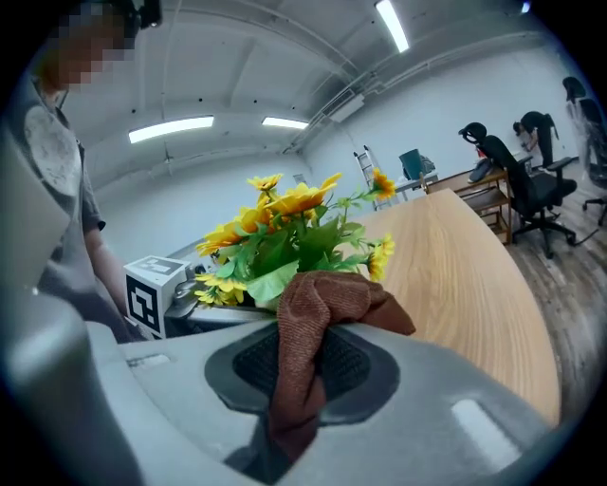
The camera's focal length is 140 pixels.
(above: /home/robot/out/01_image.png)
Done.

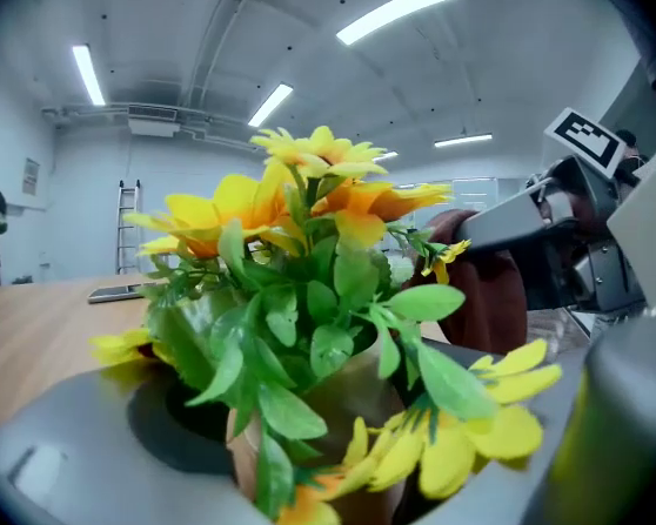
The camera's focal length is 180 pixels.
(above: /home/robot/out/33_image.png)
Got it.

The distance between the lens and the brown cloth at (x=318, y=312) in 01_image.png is 0.08 m.
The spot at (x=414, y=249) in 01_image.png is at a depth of 0.22 m.
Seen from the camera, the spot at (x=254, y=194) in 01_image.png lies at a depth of 3.25 m.
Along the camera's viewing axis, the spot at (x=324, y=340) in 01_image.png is 0.08 m out.
